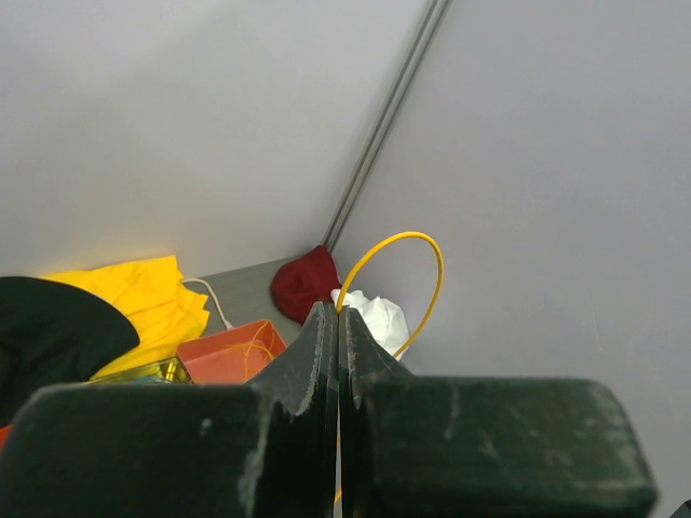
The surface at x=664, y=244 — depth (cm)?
60.8cm.
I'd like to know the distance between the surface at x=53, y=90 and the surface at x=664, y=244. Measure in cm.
83.7cm.
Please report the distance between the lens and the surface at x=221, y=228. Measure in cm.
84.0cm.
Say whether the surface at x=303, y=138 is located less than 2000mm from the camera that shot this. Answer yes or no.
Yes.
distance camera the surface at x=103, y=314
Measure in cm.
66.4cm.
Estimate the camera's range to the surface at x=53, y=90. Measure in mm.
500mm.
